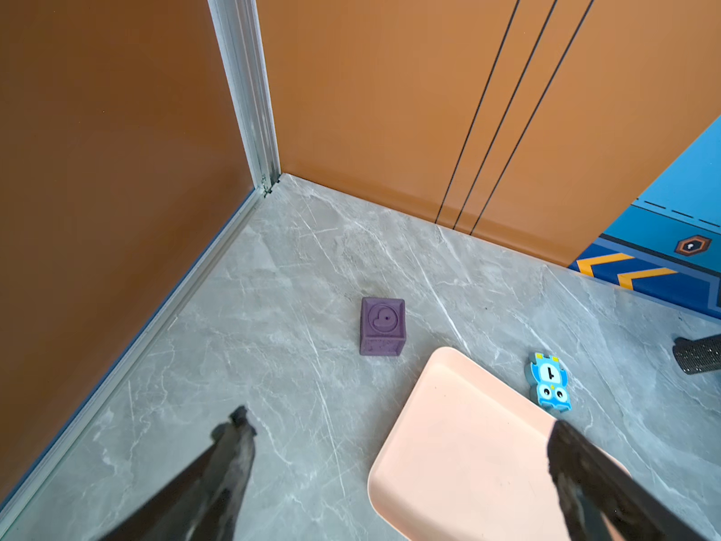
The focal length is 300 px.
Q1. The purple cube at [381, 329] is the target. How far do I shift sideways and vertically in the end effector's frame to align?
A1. Move 2.8 cm to the left and 14.7 cm down.

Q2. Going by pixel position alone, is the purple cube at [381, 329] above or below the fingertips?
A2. The purple cube at [381, 329] appears above the fingertips in the image.

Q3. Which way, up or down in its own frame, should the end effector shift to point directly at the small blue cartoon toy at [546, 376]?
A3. Shift down.

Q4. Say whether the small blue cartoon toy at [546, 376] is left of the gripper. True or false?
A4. False

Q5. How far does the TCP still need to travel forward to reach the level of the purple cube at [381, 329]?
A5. 23.9 cm from the fingertips.

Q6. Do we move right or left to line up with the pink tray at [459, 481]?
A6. I'm going with right.

